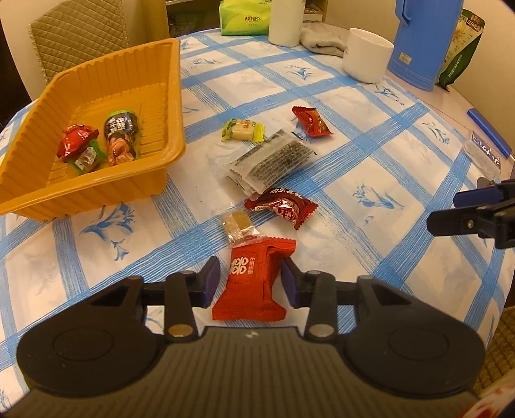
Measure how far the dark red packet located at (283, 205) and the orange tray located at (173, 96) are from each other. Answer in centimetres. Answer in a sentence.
As the crow flies, the dark red packet located at (283, 205) to the orange tray located at (173, 96) is 13.1 centimetres.
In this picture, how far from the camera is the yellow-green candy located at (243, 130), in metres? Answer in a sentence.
From the viewpoint of this photo, the yellow-green candy located at (243, 130) is 0.242 metres away.
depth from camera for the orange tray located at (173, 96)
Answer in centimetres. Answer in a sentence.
Seen from the camera, the orange tray located at (173, 96) lies at a depth of 18.5 centimetres.
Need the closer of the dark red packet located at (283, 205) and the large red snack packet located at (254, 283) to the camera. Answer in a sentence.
Measured from the camera, the closer of the dark red packet located at (283, 205) and the large red snack packet located at (254, 283) is the large red snack packet.
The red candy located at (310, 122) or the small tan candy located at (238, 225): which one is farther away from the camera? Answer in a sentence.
Between the red candy located at (310, 122) and the small tan candy located at (238, 225), the more distant from the lens is the red candy.
